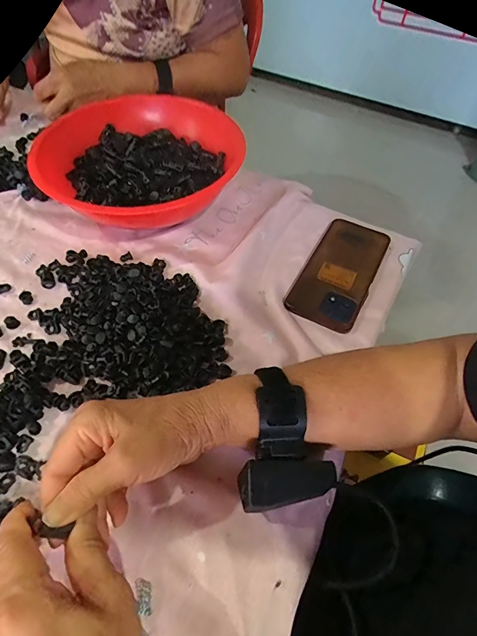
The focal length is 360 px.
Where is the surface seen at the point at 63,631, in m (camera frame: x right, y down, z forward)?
(-0.080, 0.144, 0.166)

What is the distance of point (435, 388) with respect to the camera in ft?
0.90

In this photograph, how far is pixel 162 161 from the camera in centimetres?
45.7

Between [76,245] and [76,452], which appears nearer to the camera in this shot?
[76,452]

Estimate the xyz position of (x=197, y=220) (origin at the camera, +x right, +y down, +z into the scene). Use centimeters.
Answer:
(-5.2, -12.5, 46.1)

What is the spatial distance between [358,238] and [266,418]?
282 mm

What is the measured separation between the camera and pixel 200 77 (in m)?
0.64

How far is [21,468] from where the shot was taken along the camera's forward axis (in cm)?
29.6

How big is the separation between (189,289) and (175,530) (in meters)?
0.23

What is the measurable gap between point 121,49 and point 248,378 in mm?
606

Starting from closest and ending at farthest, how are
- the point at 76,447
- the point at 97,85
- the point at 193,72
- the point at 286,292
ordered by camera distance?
1. the point at 76,447
2. the point at 286,292
3. the point at 97,85
4. the point at 193,72

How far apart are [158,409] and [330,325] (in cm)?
20.5

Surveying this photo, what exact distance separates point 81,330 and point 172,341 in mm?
93

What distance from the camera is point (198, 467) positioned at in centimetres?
29.3

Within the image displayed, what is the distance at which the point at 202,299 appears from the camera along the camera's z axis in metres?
0.39

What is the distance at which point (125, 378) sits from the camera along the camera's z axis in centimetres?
33.4

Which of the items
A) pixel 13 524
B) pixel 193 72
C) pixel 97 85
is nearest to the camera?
pixel 13 524

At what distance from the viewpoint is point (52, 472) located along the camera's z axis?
0.773ft

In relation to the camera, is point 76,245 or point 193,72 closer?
point 76,245

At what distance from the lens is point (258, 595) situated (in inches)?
10.00

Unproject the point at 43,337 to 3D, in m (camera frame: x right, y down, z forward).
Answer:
(-0.199, 0.019, 0.368)

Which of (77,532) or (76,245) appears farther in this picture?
(76,245)

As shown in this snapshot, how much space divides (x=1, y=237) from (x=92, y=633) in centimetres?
43.7
